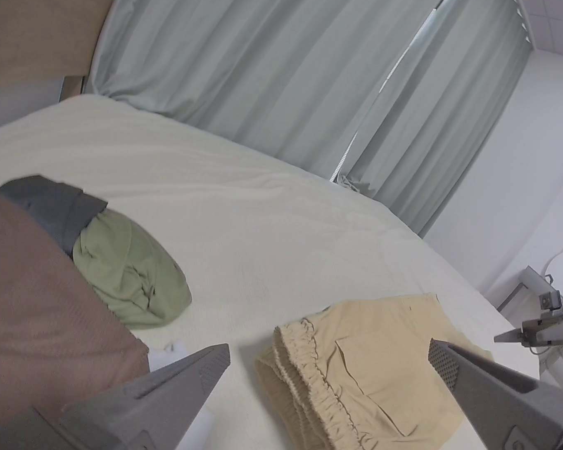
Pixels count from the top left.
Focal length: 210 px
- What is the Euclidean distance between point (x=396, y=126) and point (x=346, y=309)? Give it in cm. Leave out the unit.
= 140.4
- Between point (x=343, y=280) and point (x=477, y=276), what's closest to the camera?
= point (x=343, y=280)
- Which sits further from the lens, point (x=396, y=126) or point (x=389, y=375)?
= point (x=396, y=126)
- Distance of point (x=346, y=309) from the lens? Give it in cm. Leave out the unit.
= 23.8
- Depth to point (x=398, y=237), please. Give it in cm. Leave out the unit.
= 88.1
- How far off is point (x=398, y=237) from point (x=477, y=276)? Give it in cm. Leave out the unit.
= 147.9
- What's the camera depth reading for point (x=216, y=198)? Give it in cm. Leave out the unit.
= 44.5
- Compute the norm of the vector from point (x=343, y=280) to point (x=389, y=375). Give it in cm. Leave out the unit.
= 19.9
